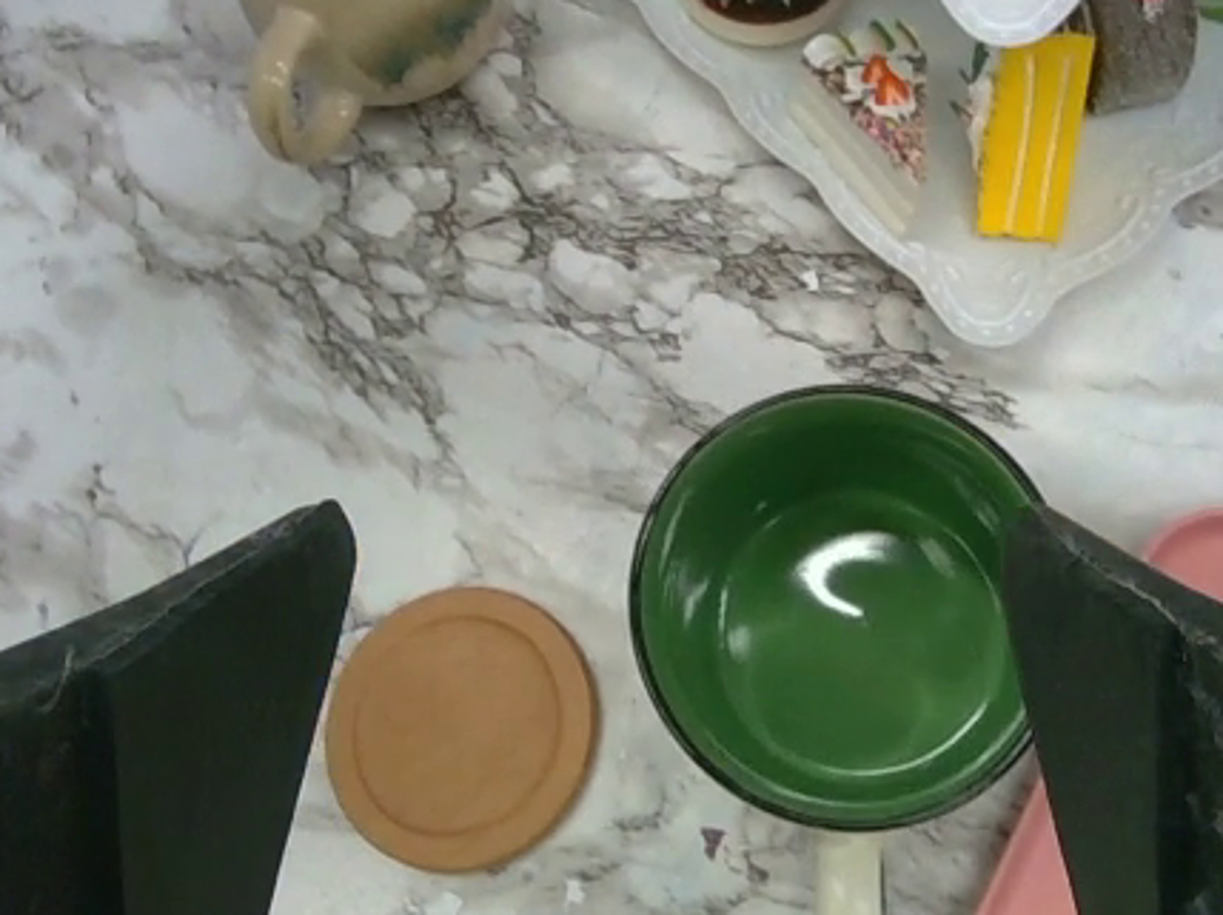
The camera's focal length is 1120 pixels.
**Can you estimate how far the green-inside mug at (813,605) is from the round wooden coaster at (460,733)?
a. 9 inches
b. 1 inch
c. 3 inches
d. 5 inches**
d

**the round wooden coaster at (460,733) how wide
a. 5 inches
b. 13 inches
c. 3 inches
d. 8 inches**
c

